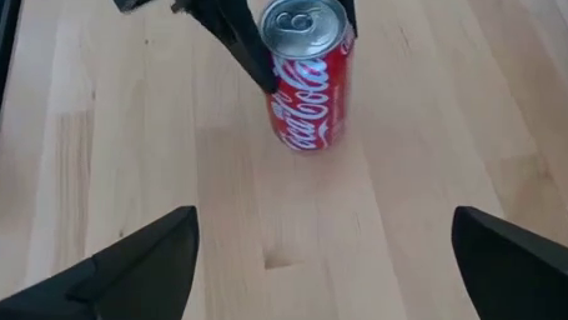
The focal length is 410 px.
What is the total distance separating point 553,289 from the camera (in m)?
0.073

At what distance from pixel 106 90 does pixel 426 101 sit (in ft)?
0.976

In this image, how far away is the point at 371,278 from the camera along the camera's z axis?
0.973 feet

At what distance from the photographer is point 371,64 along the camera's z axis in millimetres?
380

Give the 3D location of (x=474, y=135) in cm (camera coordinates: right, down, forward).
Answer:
(16.1, -2.0, 34.0)

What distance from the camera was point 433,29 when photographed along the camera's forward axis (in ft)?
1.288

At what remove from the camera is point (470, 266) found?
0.099 metres

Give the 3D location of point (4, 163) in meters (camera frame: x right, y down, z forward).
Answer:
(-0.251, 0.003, 0.367)

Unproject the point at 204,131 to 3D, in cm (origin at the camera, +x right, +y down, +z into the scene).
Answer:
(-7.0, -2.5, 36.2)

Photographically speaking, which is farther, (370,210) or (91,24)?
(91,24)

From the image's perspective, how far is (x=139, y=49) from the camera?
1.350 feet

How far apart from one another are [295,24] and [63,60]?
0.284 m

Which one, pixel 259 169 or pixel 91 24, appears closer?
pixel 259 169

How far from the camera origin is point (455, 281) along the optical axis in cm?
29.1

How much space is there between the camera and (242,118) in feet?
1.200

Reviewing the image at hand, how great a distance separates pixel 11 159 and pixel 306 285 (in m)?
0.286

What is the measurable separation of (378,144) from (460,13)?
171 mm

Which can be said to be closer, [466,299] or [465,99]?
[466,299]

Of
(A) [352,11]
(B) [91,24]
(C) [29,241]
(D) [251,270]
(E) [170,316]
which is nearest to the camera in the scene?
(E) [170,316]

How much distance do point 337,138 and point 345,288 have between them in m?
0.120

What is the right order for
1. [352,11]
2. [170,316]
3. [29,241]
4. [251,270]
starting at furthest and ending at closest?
1. [29,241]
2. [251,270]
3. [352,11]
4. [170,316]

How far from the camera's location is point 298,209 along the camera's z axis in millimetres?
324
